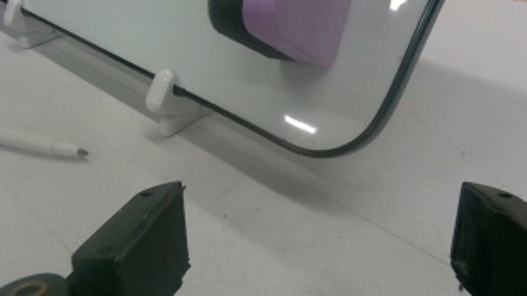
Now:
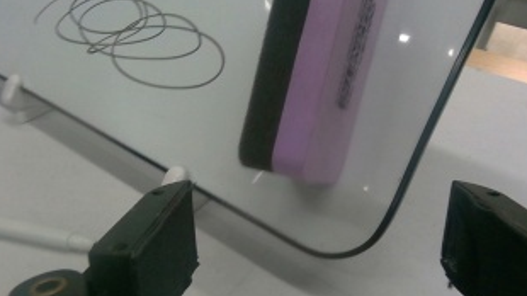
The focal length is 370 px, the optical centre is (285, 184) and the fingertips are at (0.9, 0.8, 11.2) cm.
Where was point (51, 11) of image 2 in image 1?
out of view
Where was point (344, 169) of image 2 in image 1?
[338, 55]
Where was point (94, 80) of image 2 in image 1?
out of view
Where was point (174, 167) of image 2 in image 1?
[161, 71]
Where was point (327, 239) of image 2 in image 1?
[318, 134]
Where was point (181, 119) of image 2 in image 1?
[168, 21]
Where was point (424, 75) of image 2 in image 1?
out of view
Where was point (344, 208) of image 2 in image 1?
[338, 100]
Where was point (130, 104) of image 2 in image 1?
[119, 11]
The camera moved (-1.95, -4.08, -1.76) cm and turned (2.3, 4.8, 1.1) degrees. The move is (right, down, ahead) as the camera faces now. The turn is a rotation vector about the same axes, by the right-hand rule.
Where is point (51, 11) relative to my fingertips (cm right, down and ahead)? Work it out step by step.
Same point in image 1: out of view, so can't triangulate
Estimated depth ≈ 25.7 cm
Right of the camera ≈ -16.4 cm
Down from the camera ≈ -12.2 cm
From the fingertips = (right, down, depth) - fingertips = (-16.4, -12.2, 25.7) - (0.9, 0.8, 11.2) = (-17.3, -13.0, 14.5) cm
Between the fingers? no
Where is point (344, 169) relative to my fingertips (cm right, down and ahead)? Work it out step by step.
Same point in image 1: (338, 55)
Lens distortion: small
Without the rotation = (338, 55) rotated by (-2.3, -4.8, -1.1) degrees = (304, 72)
Disparity in y = 72 - 169 = -97 px
Pixels from centre = 72 - 184 = -112 px
Depth = (focal length × move down - pixels from centre × move ahead) / disparity = (370 × (-4.08) - (-112) × (-1.76)) / (-97) = (-1509.6 - 197.12) / (-97) = -1706.72 / (-97) = 17.6 cm
Right of the camera = (x - centre x) × depth / focal length = (344 - 285) × 17.6 / 370 = 2.8 cm
Down from the camera = (y - centre y) × depth / focal length = (169 - 184) × 17.6 / 370 = -0.7 cm
From the fingertips = (right, down, depth) - fingertips = (2.8, -0.7, 17.6) - (0.9, 0.8, 11.2) = (1.9, -1.5, 6.4) cm
Between the fingers? no
